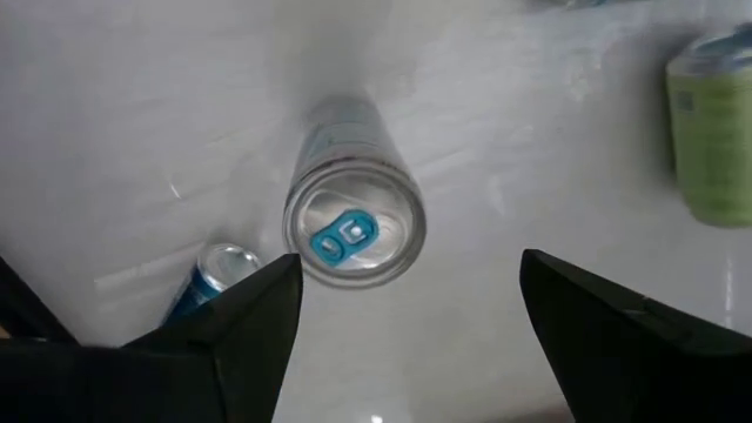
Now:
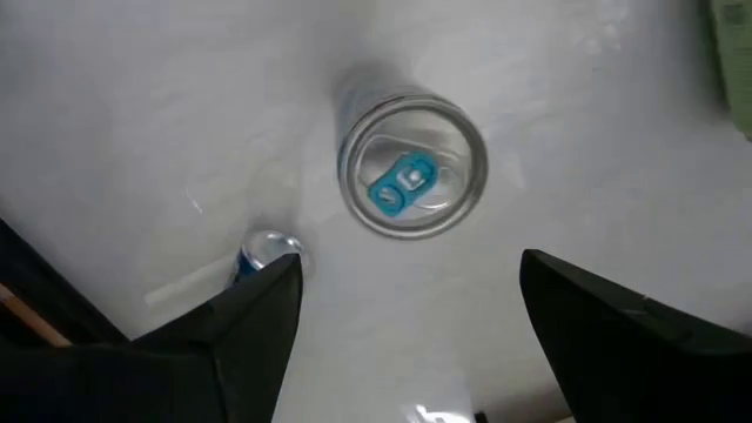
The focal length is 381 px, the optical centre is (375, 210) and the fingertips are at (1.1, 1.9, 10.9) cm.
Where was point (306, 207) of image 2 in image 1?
[268, 224]
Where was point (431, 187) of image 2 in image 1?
[371, 243]
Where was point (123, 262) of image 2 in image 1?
[78, 252]
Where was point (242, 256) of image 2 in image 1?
[196, 268]
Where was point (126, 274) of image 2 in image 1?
[78, 264]
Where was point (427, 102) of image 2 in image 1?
[372, 167]
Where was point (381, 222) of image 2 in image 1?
[321, 269]
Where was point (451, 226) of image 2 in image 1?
[388, 280]
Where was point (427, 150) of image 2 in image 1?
[369, 209]
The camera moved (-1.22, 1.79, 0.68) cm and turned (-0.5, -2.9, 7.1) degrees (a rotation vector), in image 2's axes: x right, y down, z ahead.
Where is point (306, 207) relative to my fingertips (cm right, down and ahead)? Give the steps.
Same point in image 1: (268, 224)
Lens distortion: small
Corrected for the turn = (268, 224) rotated by (0.5, 2.9, -7.1) degrees = (291, 232)
Shift in y = 232 - 207 = 25 px
Pixels from centre = 232 - 210 = 22 px
Depth = (focal length * move down - pixels from centre * move ahead) / shift = (381 * 1.79 - 22 * 0.68) / 25 = (681.99 - 14.96) / 25 = 667.03 / 25 = 26.7 cm
Right of the camera = (x - centre x) * depth / focal length = (306 - 375) * 26.7 / 381 = -4.8 cm
Down from the camera = (y - centre y) * depth / focal length = (207 - 210) * 26.7 / 381 = -0.2 cm
Offset = (right, down, depth) - fingertips = (-4.8, -0.2, 26.7) - (1.1, 1.9, 10.9) = (-5.9, -2.1, 15.8) cm
Between the fingers? no
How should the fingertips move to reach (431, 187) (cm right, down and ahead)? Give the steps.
Same point in image 1: (371, 243)
Lens distortion: small
Corrected for the turn = (371, 243) rotated by (0.5, 2.9, -7.1) degrees = (394, 239)
Shift in y = 239 - 187 = 52 px
Pixels from centre = 239 - 210 = 29 px
Depth = (focal length * move down - pixels from centre * move ahead) / shift = (381 * 1.79 - 29 * 0.68) / 52 = (681.99 - 19.72) / 52 = 662.27 / 52 = 12.7 cm
Right of the camera = (x - centre x) * depth / focal length = (431 - 375) * 12.7 / 381 = 1.9 cm
Down from the camera = (y - centre y) * depth / focal length = (187 - 210) * 12.7 / 381 = -0.8 cm
Offset = (right, down, depth) - fingertips = (1.9, -0.8, 12.7) - (1.1, 1.9, 10.9) = (0.8, -2.7, 1.8) cm
Between the fingers? no
